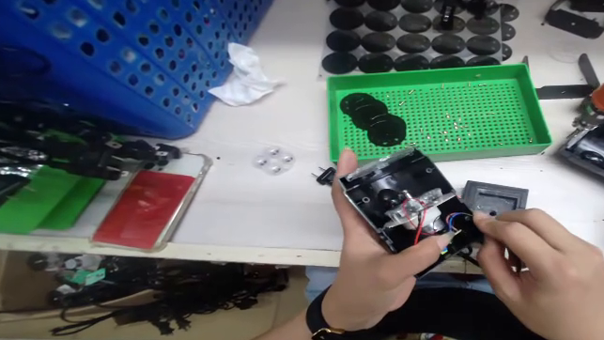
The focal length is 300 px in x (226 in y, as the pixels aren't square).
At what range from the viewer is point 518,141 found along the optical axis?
29.9cm

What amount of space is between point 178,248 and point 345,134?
0.246m

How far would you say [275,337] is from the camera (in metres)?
0.266

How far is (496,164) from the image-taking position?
0.304 metres

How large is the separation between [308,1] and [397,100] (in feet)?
0.859

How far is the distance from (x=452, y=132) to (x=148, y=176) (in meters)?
0.357

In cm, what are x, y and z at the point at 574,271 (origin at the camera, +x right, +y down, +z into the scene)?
(14.3, 7.3, 12.0)

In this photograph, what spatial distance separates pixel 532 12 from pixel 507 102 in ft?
0.696

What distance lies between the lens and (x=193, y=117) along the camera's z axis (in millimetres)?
442

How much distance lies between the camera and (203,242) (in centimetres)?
39.1

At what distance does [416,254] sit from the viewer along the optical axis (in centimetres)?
17.7

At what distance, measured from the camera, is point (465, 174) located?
1.020 feet

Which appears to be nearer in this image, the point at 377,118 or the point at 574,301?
the point at 574,301

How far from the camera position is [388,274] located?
17.5 centimetres

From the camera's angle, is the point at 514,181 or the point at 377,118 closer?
the point at 514,181

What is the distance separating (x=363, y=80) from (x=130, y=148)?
256 mm

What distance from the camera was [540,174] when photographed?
0.278m

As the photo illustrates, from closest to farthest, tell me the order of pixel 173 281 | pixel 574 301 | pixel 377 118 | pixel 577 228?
pixel 574 301, pixel 577 228, pixel 377 118, pixel 173 281

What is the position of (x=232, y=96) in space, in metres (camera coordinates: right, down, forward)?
(-0.078, -0.124, 0.468)

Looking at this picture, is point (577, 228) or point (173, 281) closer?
point (577, 228)

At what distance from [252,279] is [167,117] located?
616 millimetres

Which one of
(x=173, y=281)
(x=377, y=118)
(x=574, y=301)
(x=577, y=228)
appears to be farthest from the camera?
(x=173, y=281)

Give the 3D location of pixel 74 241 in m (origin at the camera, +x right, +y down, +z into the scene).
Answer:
(-0.224, 0.106, 0.431)
